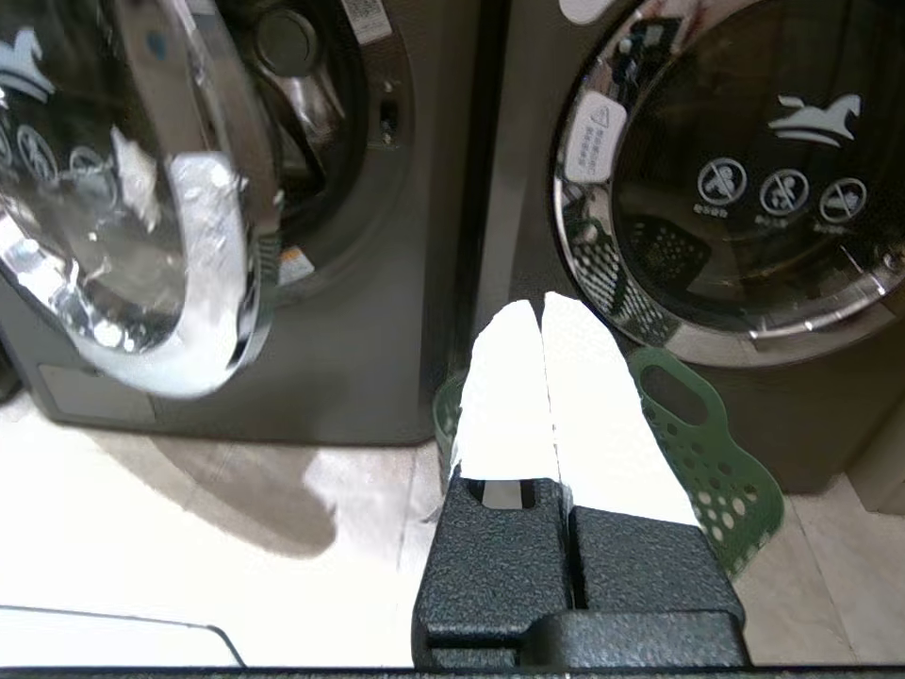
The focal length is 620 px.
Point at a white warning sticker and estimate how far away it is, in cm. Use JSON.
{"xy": [601, 116], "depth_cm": 67.3}
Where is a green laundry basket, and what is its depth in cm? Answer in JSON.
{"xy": [732, 487], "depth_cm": 77.7}
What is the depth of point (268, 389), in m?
0.970
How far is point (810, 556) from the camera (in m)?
1.010
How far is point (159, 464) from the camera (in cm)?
100.3
